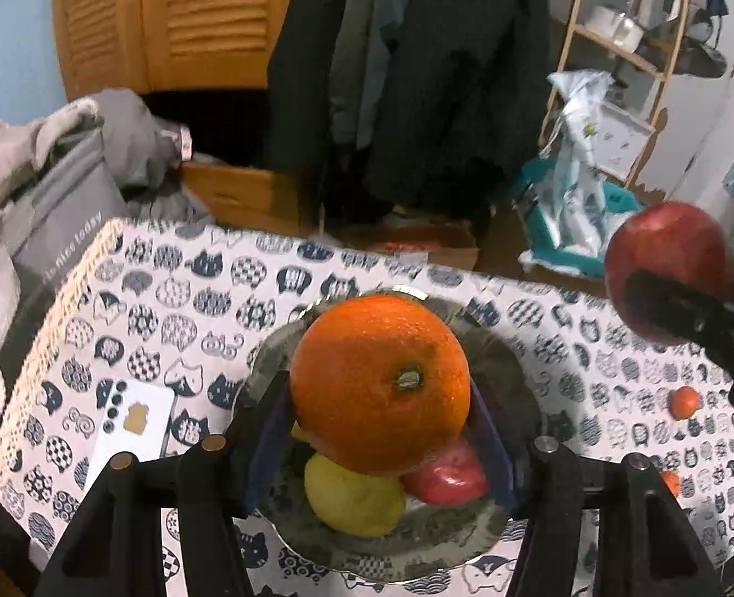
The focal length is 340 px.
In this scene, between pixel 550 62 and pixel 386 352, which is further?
pixel 550 62

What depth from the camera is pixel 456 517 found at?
0.766 ft

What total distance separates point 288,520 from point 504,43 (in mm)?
647

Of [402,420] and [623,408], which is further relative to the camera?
[623,408]

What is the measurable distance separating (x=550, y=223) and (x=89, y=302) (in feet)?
2.37

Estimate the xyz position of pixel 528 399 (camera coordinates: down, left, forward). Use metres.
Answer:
(0.085, -0.134, 0.250)

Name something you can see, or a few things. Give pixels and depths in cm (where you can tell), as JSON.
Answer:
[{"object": "grey-green plate", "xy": [523, 391], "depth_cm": 25.5}, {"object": "white card", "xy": [131, 427], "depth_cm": 23.6}, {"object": "grey bag", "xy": [51, 204]}, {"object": "big apple", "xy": [666, 270], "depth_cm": 8.8}, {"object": "small red apple", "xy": [449, 476], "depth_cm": 20.4}, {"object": "yellow lemon", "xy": [353, 504], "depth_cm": 19.0}]

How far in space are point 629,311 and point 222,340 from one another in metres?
0.33

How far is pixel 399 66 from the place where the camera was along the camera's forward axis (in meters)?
0.39

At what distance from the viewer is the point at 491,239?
0.68 metres

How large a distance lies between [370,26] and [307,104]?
0.17 meters

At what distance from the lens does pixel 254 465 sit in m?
0.07

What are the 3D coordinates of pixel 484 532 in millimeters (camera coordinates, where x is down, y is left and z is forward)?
(197, -96, 220)

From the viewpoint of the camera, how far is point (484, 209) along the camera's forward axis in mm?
723

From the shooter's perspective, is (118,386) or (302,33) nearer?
(118,386)

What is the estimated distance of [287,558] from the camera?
20.1cm

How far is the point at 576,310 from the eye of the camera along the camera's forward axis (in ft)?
1.16

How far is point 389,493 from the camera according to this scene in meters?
0.20
